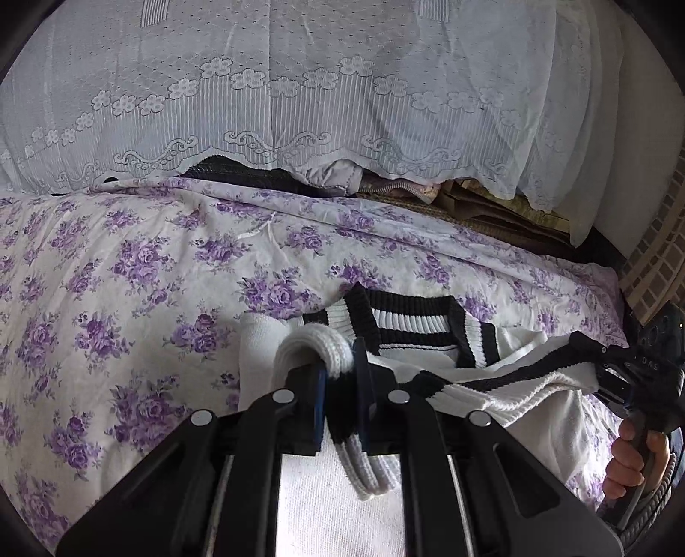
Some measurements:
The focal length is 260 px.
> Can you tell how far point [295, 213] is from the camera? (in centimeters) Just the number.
31.4
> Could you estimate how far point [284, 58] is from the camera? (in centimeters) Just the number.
28.1
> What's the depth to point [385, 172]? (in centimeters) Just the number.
40.0
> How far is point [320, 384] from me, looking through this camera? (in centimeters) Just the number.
8.4
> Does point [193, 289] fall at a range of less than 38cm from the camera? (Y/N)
Y.
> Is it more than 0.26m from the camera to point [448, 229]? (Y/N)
Y.
